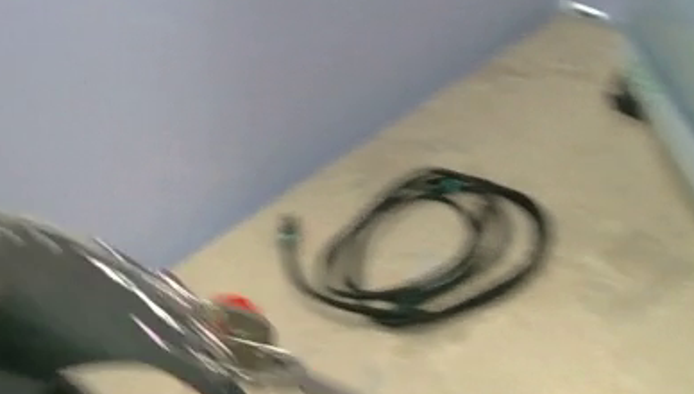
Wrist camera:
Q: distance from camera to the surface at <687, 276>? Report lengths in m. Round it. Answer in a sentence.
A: The surface at <687, 276> appears at a camera distance of 0.52 m.
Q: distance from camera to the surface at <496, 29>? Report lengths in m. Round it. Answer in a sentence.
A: The surface at <496, 29> appears at a camera distance of 0.90 m.
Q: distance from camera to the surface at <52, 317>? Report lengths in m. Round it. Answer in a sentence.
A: The surface at <52, 317> appears at a camera distance of 0.20 m.
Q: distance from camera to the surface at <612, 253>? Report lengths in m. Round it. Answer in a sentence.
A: The surface at <612, 253> appears at a camera distance of 0.57 m.
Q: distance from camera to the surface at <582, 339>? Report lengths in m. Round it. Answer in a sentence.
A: The surface at <582, 339> appears at a camera distance of 0.51 m.
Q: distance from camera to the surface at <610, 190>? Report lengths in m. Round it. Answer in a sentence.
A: The surface at <610, 190> appears at a camera distance of 0.62 m.
